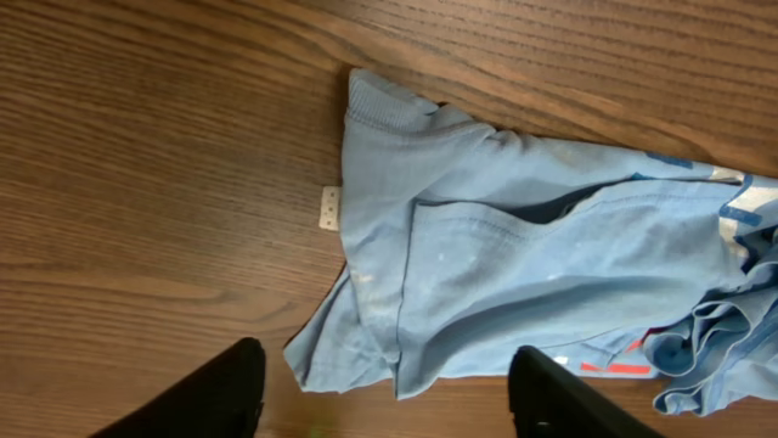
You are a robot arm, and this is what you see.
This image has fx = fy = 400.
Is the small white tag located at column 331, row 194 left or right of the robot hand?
Left
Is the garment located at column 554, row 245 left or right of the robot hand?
Right
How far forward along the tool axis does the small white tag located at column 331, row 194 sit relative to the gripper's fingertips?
About 12.3 centimeters
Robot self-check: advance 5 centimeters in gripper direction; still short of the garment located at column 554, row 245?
Yep
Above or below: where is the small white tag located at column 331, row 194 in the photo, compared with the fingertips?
Above
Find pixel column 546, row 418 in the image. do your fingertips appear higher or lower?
Higher
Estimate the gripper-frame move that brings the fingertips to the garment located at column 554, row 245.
9.3 centimeters right, 3.8 centimeters down, 12.2 centimeters forward
